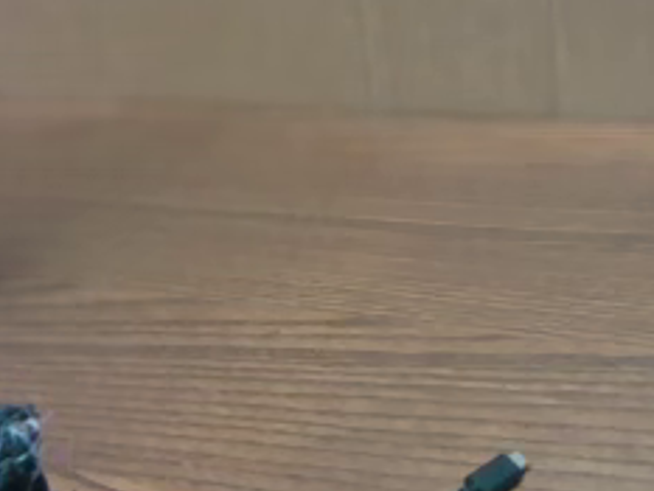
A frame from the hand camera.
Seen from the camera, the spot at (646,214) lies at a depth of 49.5 cm.
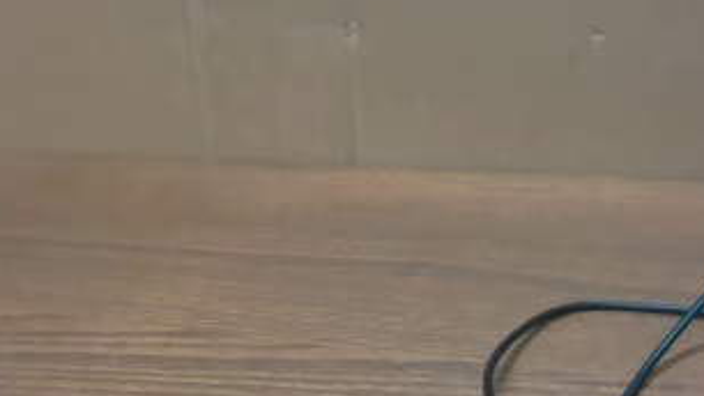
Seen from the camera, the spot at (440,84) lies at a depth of 61.1 cm.
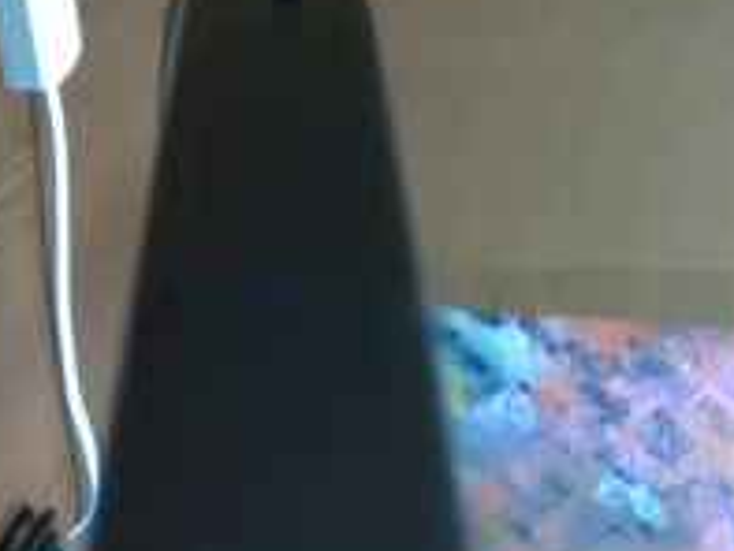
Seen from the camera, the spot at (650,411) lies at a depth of 106.5 cm.
